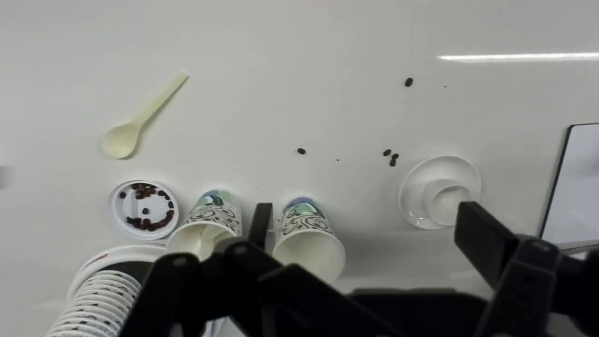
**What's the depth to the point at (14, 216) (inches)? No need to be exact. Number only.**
19

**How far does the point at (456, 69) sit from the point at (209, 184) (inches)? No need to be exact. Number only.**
14

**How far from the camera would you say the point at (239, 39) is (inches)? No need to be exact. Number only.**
16

